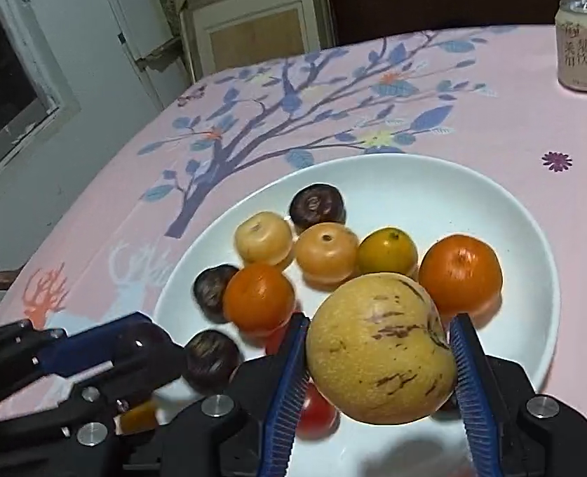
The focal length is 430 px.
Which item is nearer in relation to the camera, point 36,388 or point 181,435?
point 181,435

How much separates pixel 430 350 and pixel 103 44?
62.86 inches

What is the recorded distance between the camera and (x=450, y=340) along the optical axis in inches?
4.31

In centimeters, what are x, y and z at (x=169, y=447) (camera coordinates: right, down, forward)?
(-2.4, 3.8, 7.1)

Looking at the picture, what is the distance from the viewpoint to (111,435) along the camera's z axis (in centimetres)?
7.5

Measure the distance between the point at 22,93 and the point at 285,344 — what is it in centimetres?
153.5

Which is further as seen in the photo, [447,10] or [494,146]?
[447,10]

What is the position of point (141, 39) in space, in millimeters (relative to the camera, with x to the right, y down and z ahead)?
(-611, -729, 1450)

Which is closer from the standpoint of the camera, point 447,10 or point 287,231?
point 287,231

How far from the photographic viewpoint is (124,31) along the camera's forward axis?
4.537 ft

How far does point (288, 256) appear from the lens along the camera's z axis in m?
0.312

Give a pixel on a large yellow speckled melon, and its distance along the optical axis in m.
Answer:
(381, 359), 0.096 m

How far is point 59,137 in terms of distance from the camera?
1.280 metres

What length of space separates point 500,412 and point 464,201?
225 millimetres

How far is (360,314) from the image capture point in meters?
0.101

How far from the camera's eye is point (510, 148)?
32.8 centimetres

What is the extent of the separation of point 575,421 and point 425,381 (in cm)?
3.8

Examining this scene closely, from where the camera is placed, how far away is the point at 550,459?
58 mm
